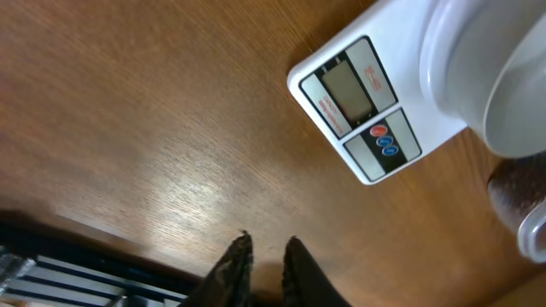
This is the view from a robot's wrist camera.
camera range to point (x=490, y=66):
0.152 metres
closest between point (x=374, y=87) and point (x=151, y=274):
point (x=374, y=87)
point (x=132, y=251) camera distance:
0.265 metres
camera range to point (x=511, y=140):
0.200 metres
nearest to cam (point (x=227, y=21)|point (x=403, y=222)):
point (x=227, y=21)
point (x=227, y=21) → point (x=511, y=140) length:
0.218 metres
